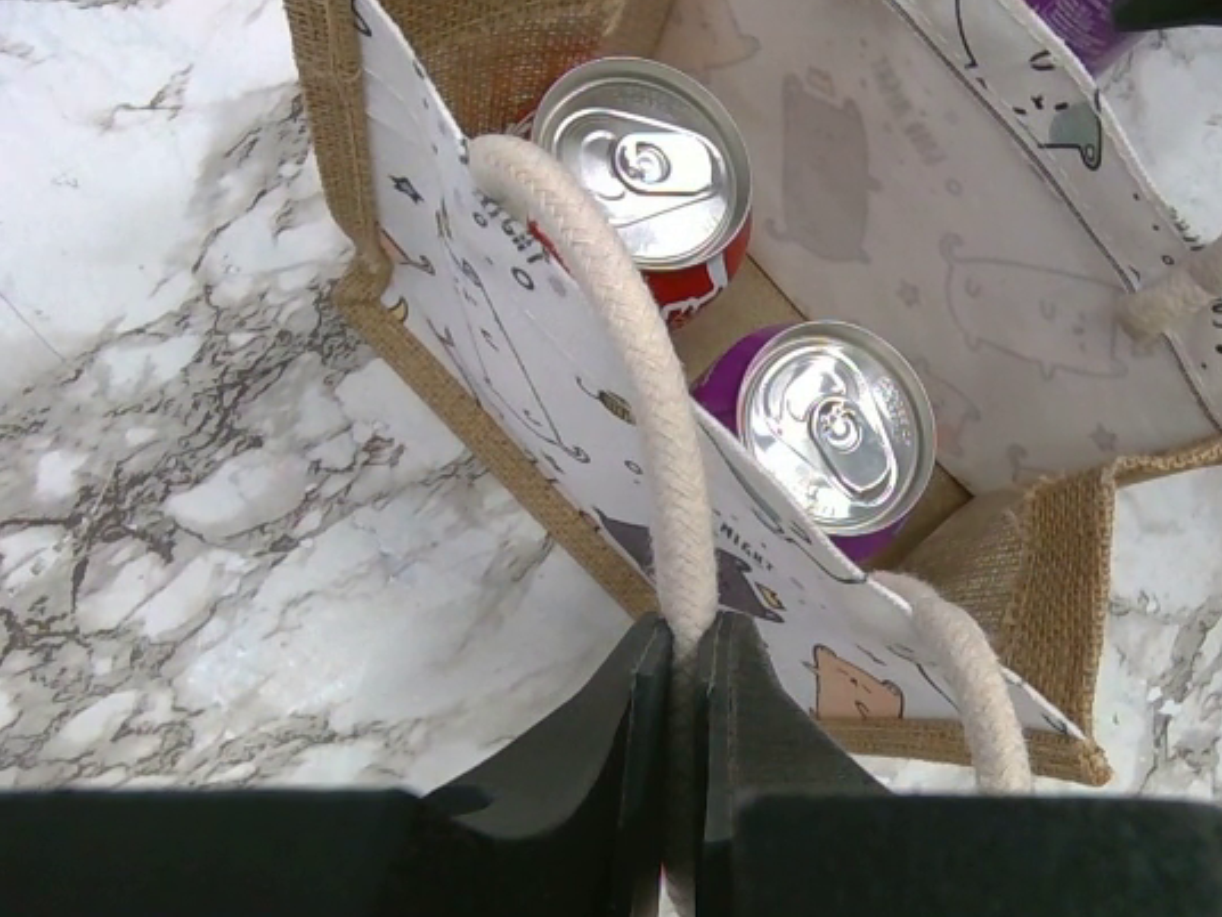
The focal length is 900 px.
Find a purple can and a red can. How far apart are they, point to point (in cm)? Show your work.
Purple can: at (826, 407), depth: about 21.8 cm
Red can: at (644, 135), depth: about 21.1 cm
Offset across the image: about 7.7 cm
Depth offset = 21.8 - 21.1 = 0.7 cm
Distance = sqrt(offset across the image^2 + depth offset^2) = sqrt(7.7^2 + 0.7^2) = 7.7 cm
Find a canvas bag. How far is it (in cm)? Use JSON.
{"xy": [1017, 555], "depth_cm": 21.5}
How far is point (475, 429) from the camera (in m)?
0.294
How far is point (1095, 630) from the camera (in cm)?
18.6
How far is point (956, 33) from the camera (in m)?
0.231
